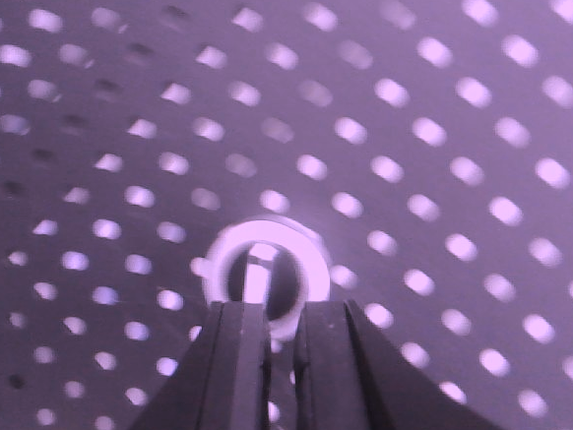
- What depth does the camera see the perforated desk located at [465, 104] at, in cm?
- 14.8cm
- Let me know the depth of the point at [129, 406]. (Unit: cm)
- 17.5cm
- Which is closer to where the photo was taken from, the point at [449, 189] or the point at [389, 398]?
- the point at [389, 398]
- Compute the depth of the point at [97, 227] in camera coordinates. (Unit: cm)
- 17.0cm
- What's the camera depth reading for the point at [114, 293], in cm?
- 17.1cm
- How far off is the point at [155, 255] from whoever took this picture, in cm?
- 16.8cm
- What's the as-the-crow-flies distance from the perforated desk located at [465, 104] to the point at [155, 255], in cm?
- 11.2cm
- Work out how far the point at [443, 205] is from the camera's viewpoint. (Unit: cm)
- 15.2cm
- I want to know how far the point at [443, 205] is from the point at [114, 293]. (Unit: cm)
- 11.5cm
